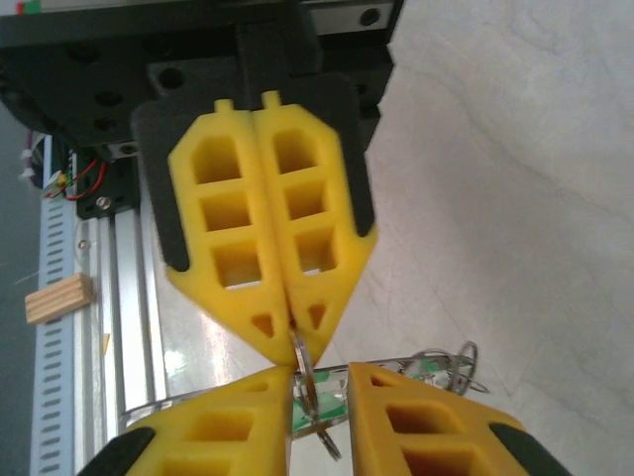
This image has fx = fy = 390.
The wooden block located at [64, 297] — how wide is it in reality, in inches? 1.2 in wide.
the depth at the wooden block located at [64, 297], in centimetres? I'd estimate 37.5 cm.
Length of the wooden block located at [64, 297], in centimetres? That's around 6.6 cm.
